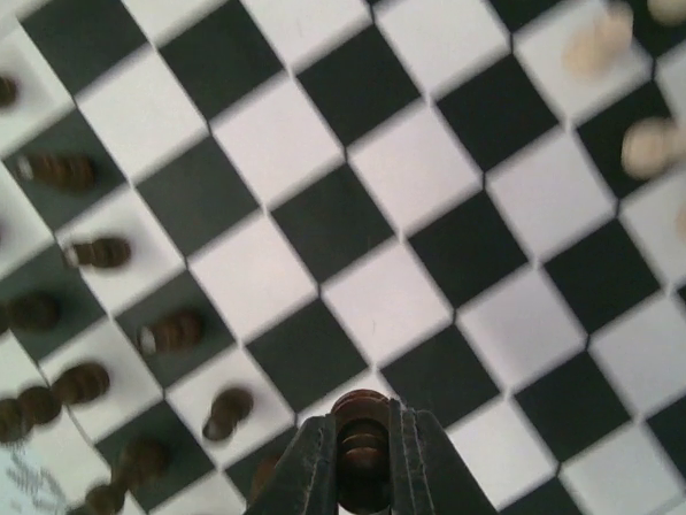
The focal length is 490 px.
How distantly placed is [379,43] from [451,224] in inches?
2.85

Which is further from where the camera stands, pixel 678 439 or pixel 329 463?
pixel 678 439

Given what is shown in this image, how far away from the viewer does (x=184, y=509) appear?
197 millimetres

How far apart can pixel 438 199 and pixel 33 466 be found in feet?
0.636

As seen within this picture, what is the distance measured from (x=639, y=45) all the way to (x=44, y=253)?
0.239 metres

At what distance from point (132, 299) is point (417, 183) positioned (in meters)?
0.119

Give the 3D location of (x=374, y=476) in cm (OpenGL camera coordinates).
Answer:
(0.4, -3.0, -6.7)

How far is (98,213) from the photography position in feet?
0.632

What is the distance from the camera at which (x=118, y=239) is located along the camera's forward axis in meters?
0.192

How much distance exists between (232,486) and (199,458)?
0.69 inches

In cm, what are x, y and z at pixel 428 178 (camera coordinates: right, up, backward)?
(3.2, 2.9, -18.5)

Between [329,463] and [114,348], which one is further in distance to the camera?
[114,348]

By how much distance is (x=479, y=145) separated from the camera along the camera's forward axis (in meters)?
0.184

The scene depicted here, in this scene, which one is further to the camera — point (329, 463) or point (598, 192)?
point (598, 192)

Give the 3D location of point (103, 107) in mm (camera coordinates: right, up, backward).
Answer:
(-91, 57, -190)

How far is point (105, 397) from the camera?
196 mm

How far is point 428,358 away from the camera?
18.9 cm

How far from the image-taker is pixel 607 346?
185 millimetres

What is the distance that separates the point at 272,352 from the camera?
19.2 centimetres

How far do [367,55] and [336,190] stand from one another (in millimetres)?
51

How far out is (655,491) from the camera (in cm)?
18.7
